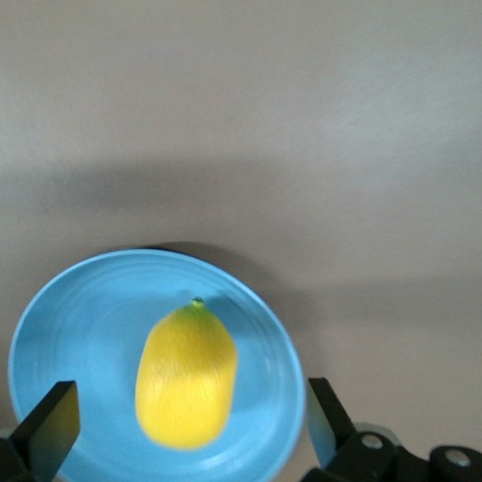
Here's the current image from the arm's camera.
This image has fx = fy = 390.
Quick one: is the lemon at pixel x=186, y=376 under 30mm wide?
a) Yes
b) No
b) No
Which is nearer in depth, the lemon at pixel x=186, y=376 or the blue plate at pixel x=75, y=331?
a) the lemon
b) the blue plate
a) the lemon
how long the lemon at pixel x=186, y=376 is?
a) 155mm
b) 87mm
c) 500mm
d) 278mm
b) 87mm
